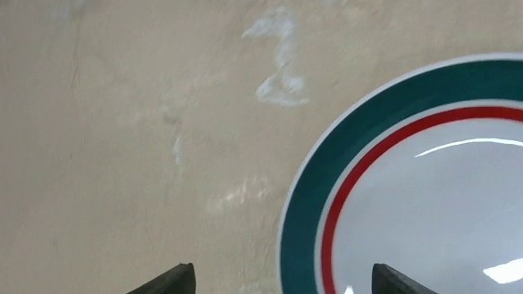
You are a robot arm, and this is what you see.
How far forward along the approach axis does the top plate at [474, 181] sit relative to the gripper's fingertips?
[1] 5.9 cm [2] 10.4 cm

1

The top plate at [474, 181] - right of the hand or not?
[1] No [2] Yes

2

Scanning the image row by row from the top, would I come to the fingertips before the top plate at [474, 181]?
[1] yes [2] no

2

